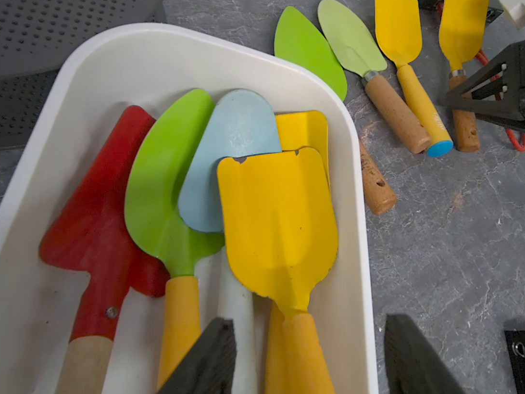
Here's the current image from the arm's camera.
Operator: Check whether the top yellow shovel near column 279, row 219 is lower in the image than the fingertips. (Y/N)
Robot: N
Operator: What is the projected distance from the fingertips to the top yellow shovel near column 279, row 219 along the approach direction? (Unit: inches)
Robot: Roughly 3.7 in
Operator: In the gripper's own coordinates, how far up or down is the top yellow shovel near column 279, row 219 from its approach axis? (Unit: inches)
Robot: Down by 1.3 in
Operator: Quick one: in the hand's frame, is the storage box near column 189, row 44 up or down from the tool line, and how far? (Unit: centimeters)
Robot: Up by 5.6 cm
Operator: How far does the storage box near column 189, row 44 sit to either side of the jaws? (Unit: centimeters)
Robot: Left by 6.8 cm
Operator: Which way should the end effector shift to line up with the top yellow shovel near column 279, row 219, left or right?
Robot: Left
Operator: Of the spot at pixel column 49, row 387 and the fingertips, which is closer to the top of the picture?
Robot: The fingertips
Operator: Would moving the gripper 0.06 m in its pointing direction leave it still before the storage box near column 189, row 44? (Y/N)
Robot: Y
